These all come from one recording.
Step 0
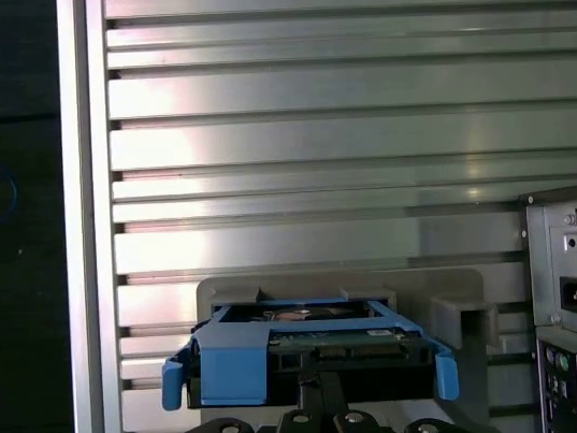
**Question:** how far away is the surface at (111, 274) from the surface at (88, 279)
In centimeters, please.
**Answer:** 1.9

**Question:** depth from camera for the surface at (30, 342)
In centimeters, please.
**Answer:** 112.1

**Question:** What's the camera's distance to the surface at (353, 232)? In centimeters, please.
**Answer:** 32.6

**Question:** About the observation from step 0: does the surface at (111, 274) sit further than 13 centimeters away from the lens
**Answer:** yes

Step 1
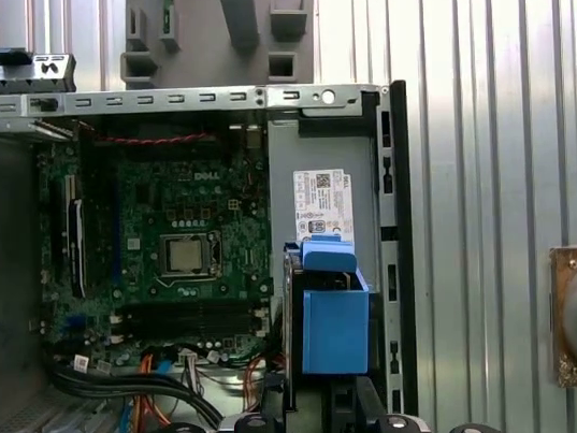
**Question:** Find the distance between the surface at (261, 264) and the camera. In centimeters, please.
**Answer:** 45.6

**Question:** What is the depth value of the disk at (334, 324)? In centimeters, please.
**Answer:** 12.8

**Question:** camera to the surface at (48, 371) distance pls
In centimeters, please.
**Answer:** 40.5

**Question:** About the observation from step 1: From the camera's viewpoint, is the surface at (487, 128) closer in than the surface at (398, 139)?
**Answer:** no

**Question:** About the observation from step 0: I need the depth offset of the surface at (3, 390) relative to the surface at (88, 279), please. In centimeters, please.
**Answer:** 78.9

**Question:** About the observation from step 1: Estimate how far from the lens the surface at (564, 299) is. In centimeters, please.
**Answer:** 46.1

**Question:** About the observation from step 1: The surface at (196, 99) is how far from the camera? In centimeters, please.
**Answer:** 30.2

